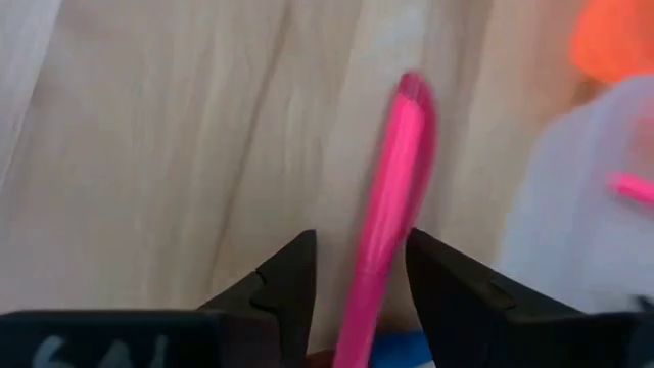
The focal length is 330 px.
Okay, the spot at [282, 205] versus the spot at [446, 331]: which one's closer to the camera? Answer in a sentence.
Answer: The spot at [446, 331] is in front.
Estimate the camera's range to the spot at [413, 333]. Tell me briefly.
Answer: Maybe 10.4 cm.
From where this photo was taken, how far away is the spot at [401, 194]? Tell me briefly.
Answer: Maybe 10.3 cm.
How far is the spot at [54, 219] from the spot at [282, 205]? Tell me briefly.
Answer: Best guess: 6.6 cm.
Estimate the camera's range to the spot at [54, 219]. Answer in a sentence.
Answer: I'd estimate 9.6 cm.
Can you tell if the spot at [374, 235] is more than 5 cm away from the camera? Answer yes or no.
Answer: yes
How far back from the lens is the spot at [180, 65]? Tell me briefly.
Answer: Maybe 10.4 cm.
